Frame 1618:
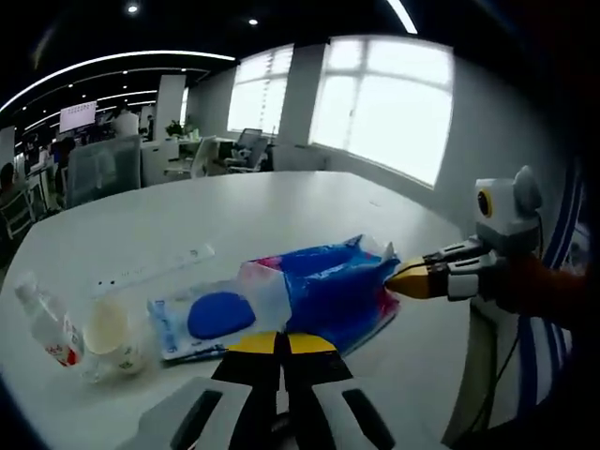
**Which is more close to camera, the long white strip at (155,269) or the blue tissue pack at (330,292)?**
the blue tissue pack

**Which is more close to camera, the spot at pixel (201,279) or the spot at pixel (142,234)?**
the spot at pixel (201,279)

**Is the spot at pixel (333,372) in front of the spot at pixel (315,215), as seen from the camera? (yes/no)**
yes

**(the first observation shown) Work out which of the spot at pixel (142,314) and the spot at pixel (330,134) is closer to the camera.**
the spot at pixel (142,314)

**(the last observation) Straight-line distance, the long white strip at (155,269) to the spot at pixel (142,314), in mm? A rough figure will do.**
113 mm

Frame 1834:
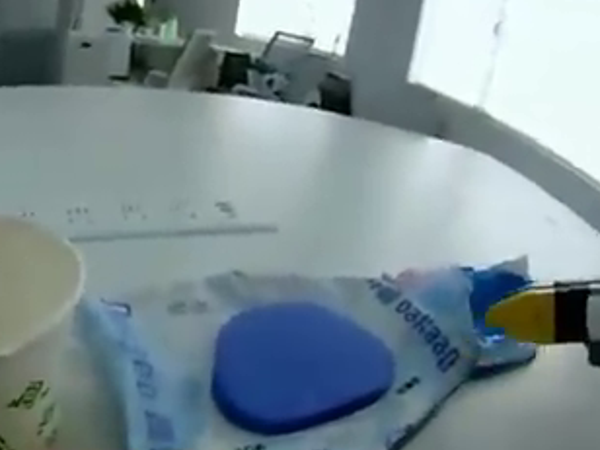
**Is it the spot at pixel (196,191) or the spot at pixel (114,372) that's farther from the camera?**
the spot at pixel (196,191)

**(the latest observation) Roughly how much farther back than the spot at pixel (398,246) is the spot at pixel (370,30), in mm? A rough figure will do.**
2287 mm

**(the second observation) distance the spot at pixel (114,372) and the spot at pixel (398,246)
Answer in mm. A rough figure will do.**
249 mm

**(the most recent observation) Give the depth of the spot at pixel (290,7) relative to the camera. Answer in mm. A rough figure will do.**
3266 mm

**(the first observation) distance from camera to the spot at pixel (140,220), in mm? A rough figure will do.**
470 mm

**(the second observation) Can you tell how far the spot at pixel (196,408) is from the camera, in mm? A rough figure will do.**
150 mm

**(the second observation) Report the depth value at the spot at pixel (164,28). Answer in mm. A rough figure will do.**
2715 mm

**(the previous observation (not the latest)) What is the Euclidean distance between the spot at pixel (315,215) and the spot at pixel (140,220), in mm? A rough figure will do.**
548 mm

